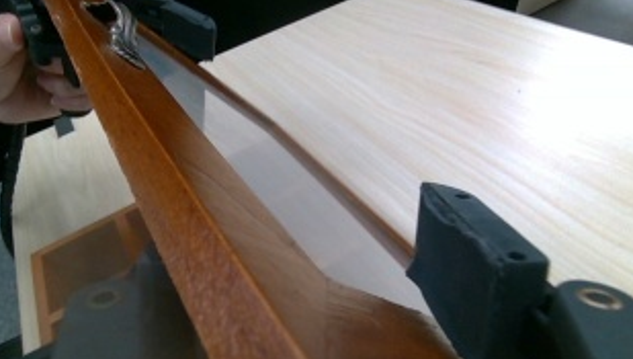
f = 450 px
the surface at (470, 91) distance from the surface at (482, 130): 6.4 cm
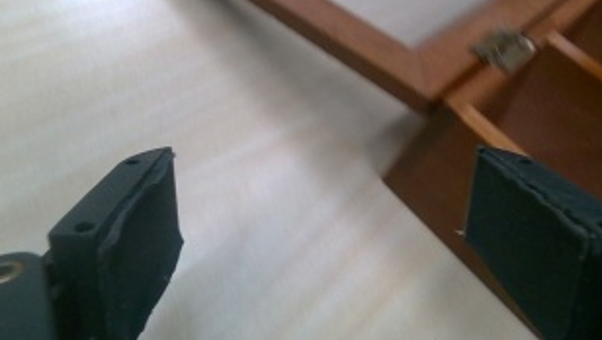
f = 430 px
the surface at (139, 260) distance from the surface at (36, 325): 2.3 cm
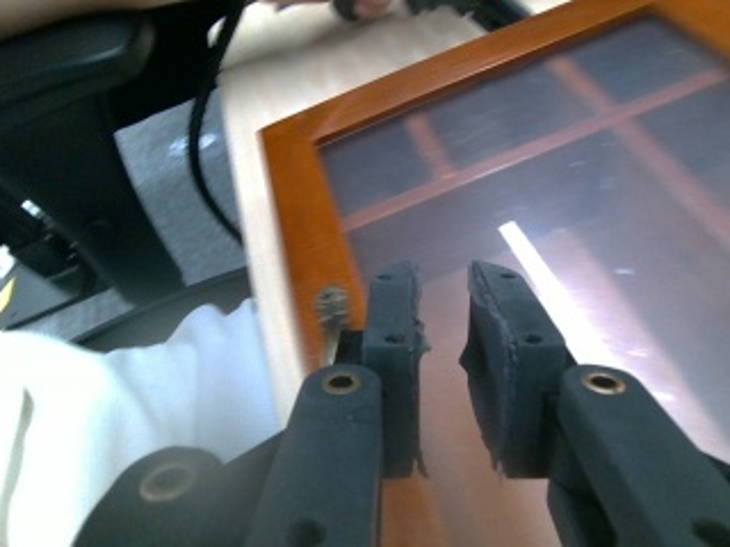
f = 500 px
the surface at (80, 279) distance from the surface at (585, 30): 146.2 cm
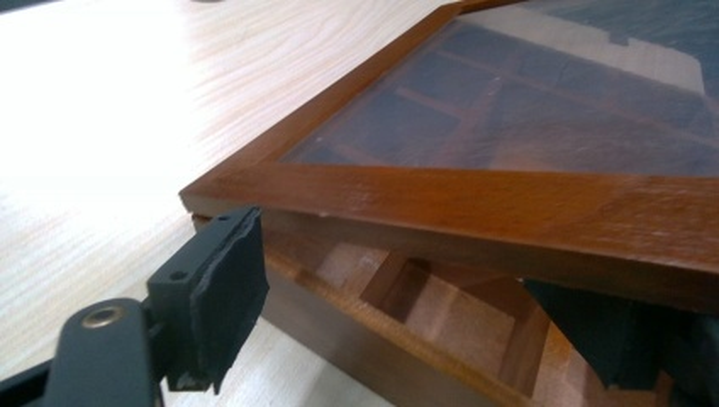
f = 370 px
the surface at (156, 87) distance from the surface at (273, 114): 9.7 cm
